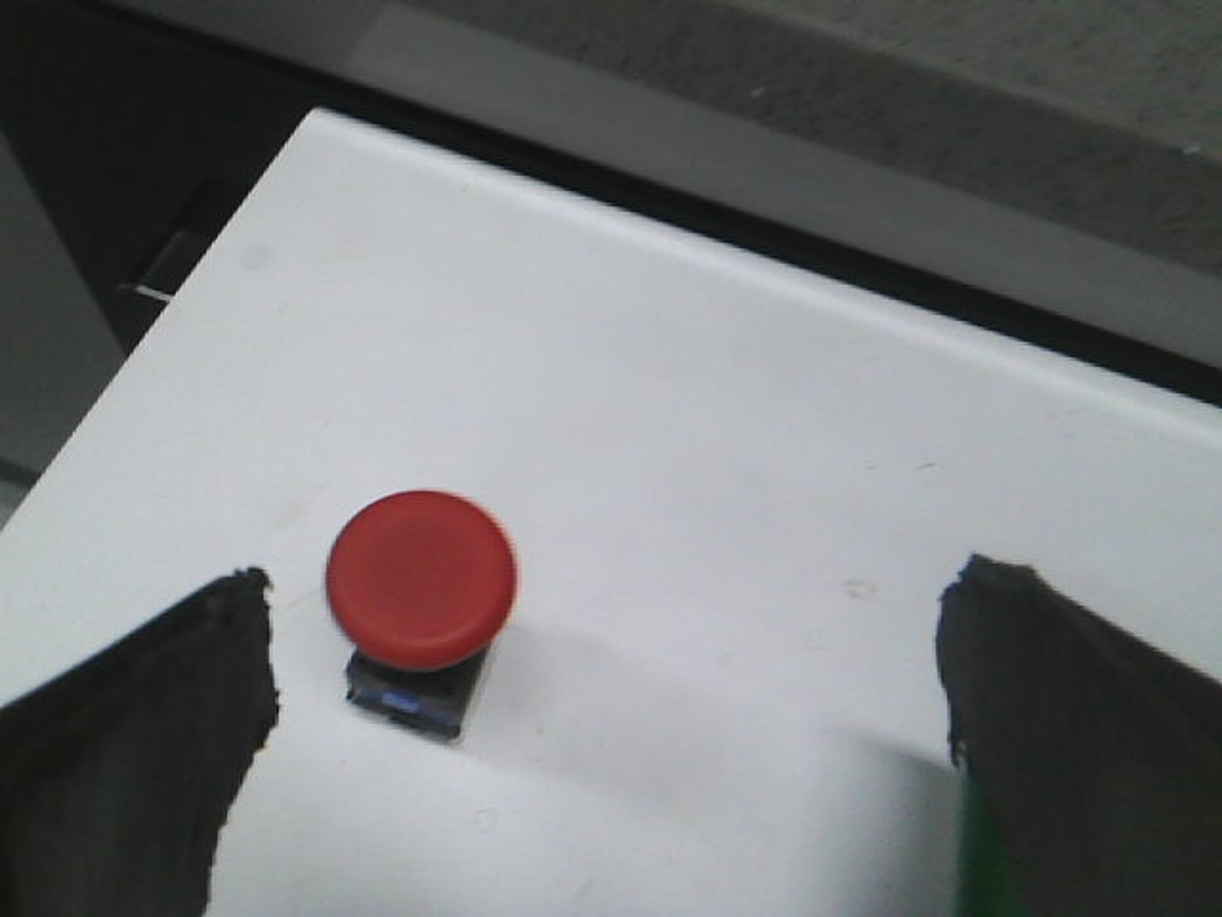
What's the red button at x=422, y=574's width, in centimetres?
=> Probably around 3.7 centimetres.
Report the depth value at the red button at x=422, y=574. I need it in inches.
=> Close to 7.5 inches.
